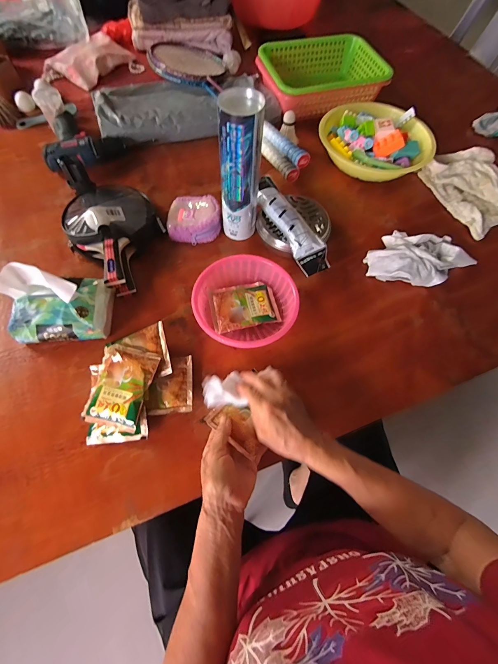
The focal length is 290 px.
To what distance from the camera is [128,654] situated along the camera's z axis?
0.887m

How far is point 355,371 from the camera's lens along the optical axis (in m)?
0.485

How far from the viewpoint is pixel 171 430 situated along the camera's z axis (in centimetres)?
42.9

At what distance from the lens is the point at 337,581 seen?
0.284m

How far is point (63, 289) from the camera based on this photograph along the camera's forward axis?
1.369 feet

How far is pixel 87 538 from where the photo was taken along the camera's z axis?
1.214 feet

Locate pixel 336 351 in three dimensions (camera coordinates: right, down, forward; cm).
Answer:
(15.1, 3.4, 50.2)

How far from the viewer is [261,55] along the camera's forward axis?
729mm

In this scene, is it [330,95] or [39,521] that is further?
[330,95]

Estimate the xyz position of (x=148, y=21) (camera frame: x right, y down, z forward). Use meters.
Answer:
(-0.279, -0.861, 0.806)

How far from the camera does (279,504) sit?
0.815 meters

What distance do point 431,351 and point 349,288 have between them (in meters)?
0.179

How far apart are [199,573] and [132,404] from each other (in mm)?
215

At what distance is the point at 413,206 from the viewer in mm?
641

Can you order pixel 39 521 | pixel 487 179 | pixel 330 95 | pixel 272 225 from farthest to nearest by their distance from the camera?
pixel 330 95
pixel 487 179
pixel 272 225
pixel 39 521

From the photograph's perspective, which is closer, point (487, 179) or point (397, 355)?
point (397, 355)

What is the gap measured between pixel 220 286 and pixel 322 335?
20.0 centimetres

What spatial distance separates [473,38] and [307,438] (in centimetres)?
199.3

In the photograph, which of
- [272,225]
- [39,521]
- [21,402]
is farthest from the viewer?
[272,225]

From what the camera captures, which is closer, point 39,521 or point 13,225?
point 39,521

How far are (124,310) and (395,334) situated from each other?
48.1cm

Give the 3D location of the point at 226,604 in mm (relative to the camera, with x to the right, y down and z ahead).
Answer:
(-23, 284, 303)

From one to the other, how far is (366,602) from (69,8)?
1501 mm
